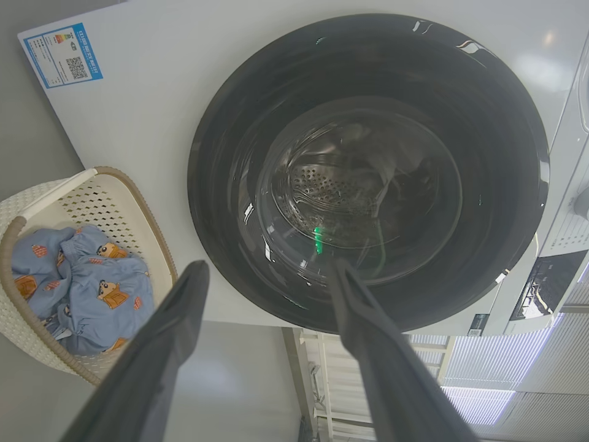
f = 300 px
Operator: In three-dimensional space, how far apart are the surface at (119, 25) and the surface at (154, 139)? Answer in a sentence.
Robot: I'd say 0.15 m.
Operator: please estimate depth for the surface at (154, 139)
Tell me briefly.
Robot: Roughly 0.43 m from the viewpoint.
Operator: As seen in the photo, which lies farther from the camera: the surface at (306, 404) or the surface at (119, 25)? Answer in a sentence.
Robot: The surface at (306, 404) is more distant.
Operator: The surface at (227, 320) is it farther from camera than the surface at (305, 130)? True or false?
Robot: true
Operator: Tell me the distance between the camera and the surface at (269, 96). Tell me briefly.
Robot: Looks like 0.34 m.
